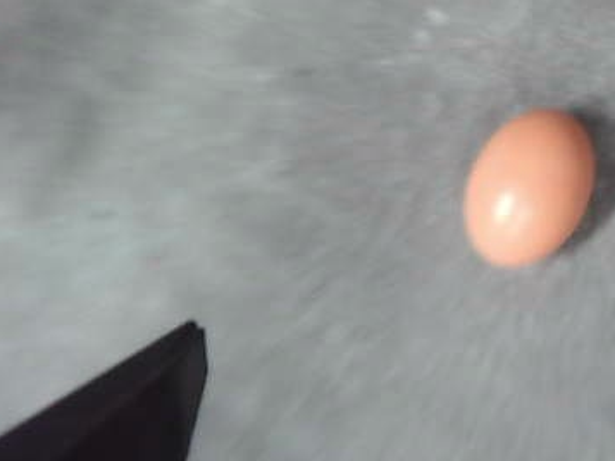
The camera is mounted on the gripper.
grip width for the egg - 4.5 cm
